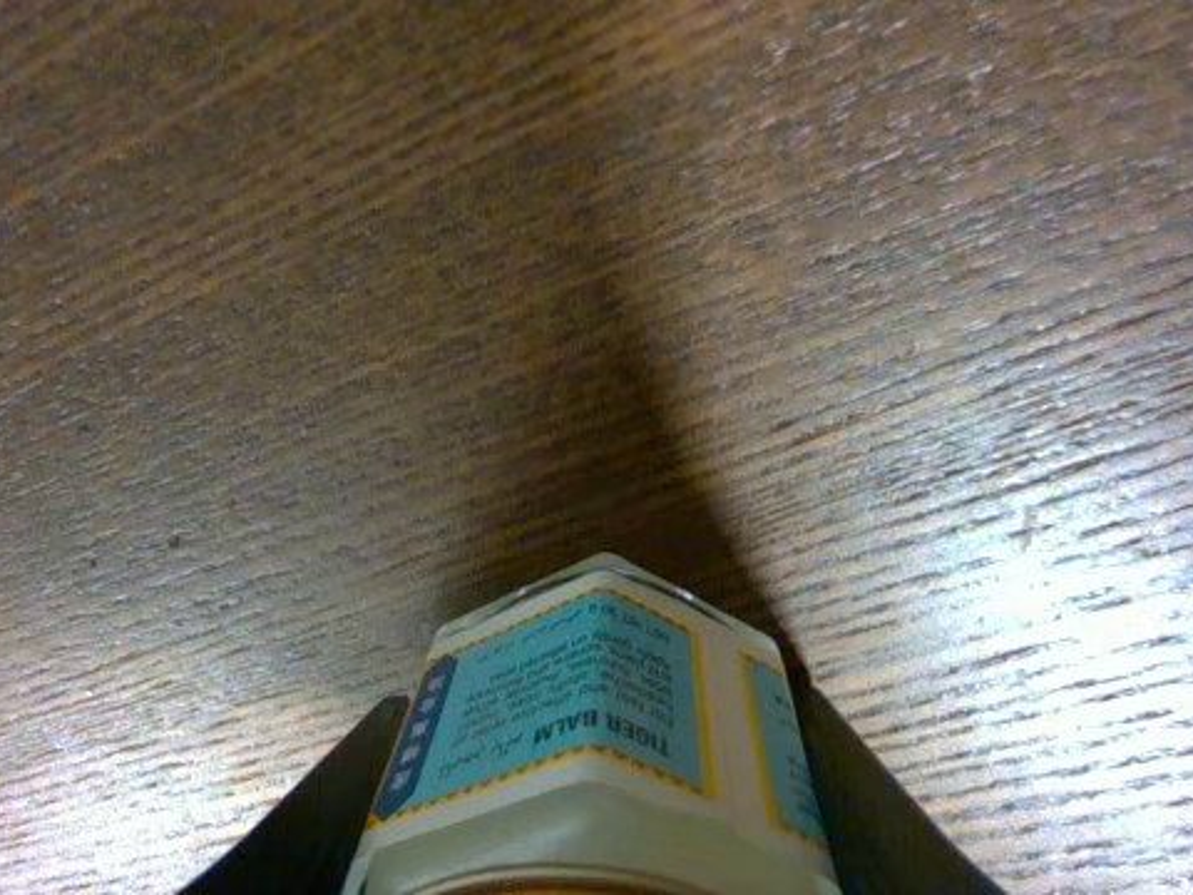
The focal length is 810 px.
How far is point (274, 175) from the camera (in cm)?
7.8
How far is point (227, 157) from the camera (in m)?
0.078
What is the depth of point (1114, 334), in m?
0.075
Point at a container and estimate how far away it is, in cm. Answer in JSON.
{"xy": [597, 771], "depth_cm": 6.3}
